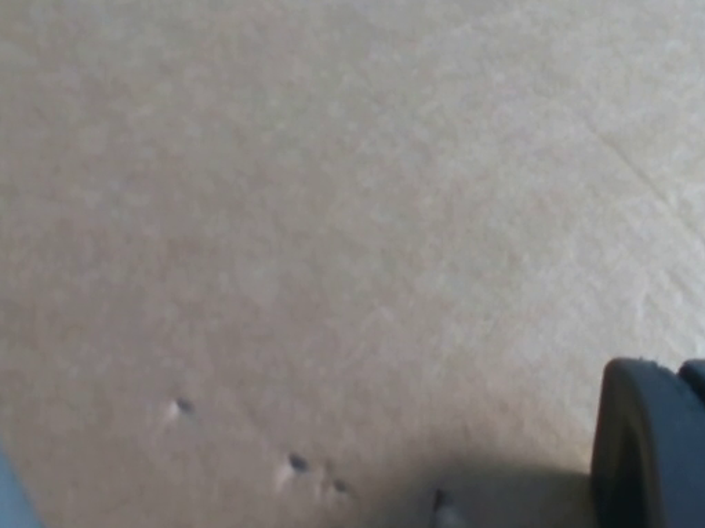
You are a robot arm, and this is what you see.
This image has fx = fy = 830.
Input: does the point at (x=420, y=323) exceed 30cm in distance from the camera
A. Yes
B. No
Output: B.
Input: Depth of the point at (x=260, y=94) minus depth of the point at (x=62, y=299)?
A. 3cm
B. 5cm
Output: A.
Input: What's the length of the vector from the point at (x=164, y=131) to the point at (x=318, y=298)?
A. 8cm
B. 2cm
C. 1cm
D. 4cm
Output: D.
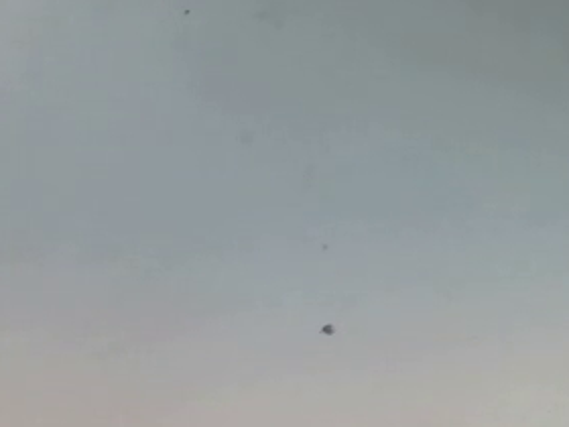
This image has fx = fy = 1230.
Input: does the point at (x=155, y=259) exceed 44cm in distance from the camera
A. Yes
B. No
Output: B.
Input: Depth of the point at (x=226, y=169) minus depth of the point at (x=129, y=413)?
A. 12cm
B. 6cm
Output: B.
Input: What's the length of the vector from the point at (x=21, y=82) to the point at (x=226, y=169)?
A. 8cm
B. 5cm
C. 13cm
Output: A.
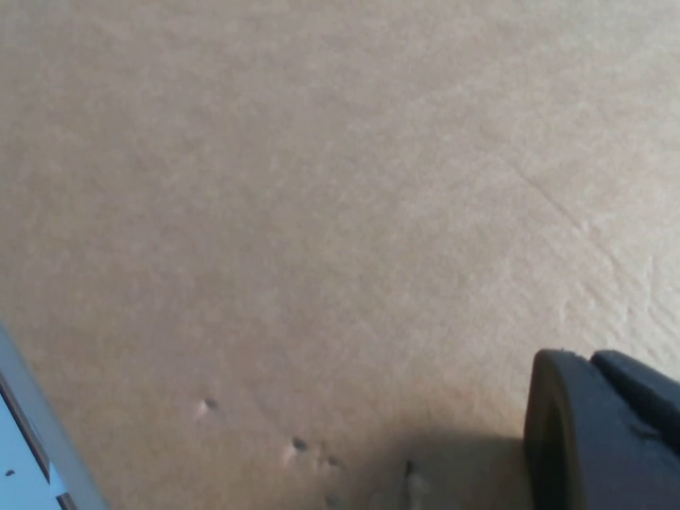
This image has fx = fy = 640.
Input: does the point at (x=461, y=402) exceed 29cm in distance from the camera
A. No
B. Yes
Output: A.
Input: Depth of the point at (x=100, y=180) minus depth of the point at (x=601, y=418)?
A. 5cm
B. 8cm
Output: A.
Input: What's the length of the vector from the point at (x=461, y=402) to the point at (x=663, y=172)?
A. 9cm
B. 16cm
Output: A.
